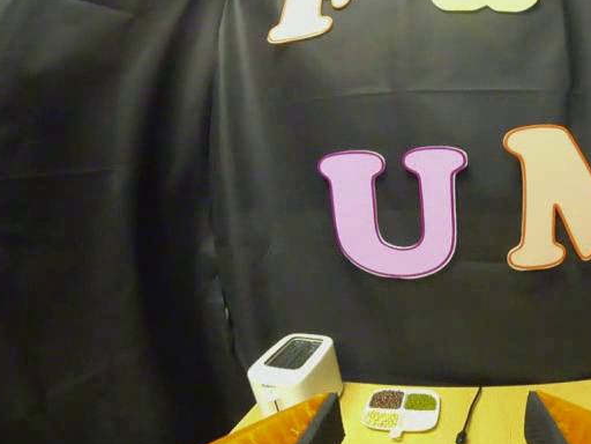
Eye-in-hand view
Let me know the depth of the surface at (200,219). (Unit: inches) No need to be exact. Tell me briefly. Looking through the camera, the surface at (200,219) is about 36 inches away.
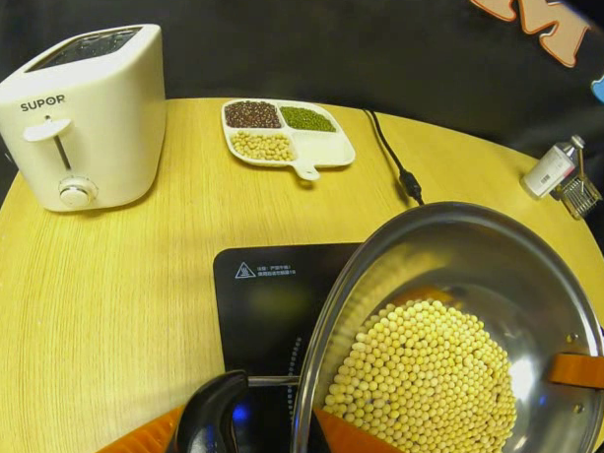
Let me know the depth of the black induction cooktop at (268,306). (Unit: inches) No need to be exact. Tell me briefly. Looking through the camera, the black induction cooktop at (268,306) is about 8 inches away.
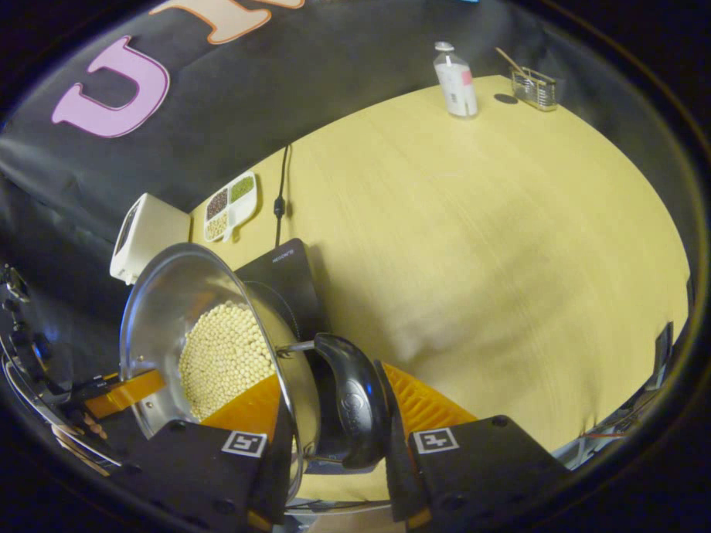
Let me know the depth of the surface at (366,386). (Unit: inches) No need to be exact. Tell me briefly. Looking through the camera, the surface at (366,386) is about 4 inches away.
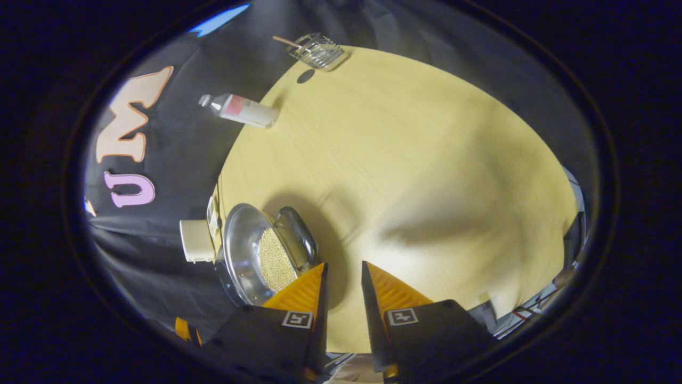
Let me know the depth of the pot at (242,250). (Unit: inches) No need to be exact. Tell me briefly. Looking through the camera, the pot at (242,250) is about 12 inches away.
